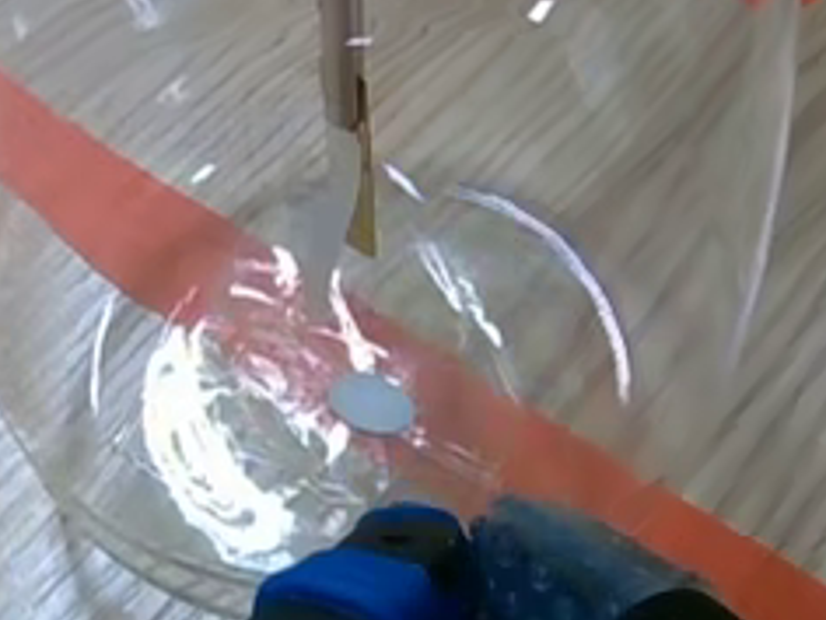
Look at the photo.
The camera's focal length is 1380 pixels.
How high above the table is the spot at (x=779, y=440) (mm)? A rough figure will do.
0

